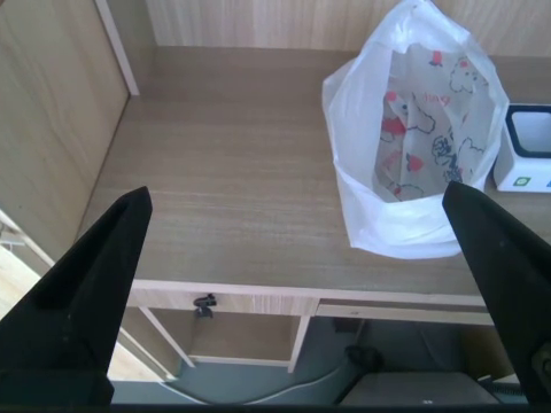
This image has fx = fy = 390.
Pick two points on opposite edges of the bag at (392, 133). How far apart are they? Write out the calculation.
Physical size ≈ 20.0 cm
Edges: (332, 145), (505, 113)
Apparent size = √((505 - 332)² + (145 - 113)²) = 176 px
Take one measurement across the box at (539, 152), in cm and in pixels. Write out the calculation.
Physical size ≈ 11.7 cm
Edges: (539, 104), (539, 192)
Apparent size = 192 - 104 = 88 px
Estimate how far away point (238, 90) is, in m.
0.627
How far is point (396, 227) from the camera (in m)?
0.399
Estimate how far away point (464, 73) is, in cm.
50.9
